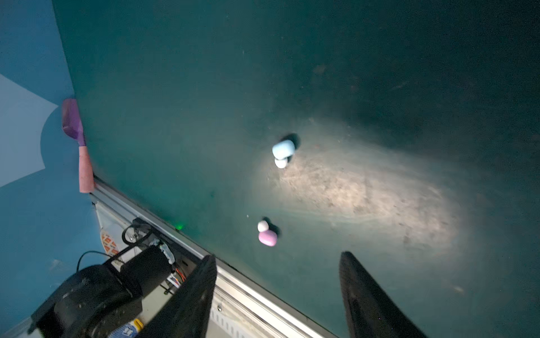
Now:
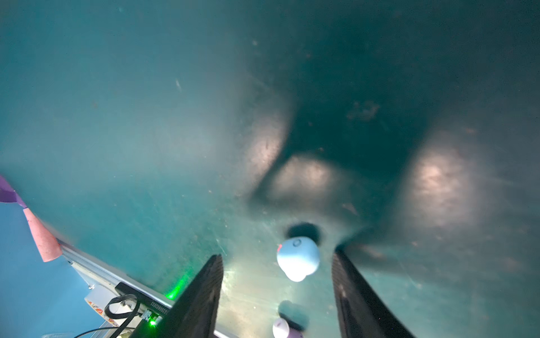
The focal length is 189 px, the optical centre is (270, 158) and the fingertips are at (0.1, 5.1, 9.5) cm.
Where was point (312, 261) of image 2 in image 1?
[289, 148]
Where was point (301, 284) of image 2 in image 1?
[282, 183]
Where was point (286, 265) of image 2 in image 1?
[274, 159]
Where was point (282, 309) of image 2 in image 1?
[267, 211]
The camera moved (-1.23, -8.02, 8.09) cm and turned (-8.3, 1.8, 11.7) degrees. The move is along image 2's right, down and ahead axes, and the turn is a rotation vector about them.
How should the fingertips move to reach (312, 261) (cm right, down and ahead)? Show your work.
In image 1: (289, 148)
Lens distortion: small
Without the rotation = (289, 148) rotated by (8.3, -1.8, -11.7) degrees = (278, 117)
Parallax in y = 117 − 261 = -144 px
Pixels from centre = 117 − 158 = -41 px
Depth = (focal length × move down − pixels from centre × move ahead) / parallax = (189 × (-8.02) − (-41) × 8.09) / (-144) = (-1515.78 − (-331.69)) / (-144) = -1184.09 / (-144) = 8.2 cm
Right of the camera ≈ 1.8 cm
Down from the camera ≈ 4.2 cm
From the fingertips = (right, down, depth) − fingertips = (1.8, 4.2, 8.2) − (0.1, 5.1, 9.5) = (1.7, -0.9, -1.3) cm
Between the fingers? maybe
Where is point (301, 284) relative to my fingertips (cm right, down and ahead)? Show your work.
In image 1: (282, 183)
Lens distortion: small
Without the rotation = (282, 183) rotated by (8.3, -1.8, -11.7) degrees = (278, 153)
Parallax in y = 153 − 284 = -131 px
Pixels from centre = 153 − 158 = -5 px
Depth = (focal length × move down − pixels from centre × move ahead) / parallax = (189 × (-8.02) − (-5) × 8.09) / (-131) = (-1515.78 − (-40.45)) / (-131) = -1475.33 / (-131) = 11.3 cm
Right of the camera ≈ 1.9 cm
Down from the camera ≈ 7.0 cm
From the fingertips = (right, down, depth) − fingertips = (1.9, 7.0, 11.3) − (0.1, 5.1, 9.5) = (1.8, 1.9, 1.8) cm
Between the fingers? no
